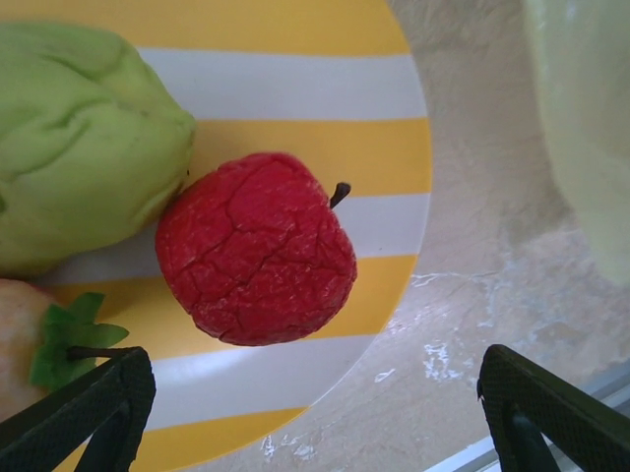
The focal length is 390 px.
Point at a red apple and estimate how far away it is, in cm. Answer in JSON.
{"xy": [257, 249], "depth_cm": 10.9}
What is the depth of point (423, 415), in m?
0.198
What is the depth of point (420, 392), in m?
0.197
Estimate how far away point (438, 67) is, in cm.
19.2
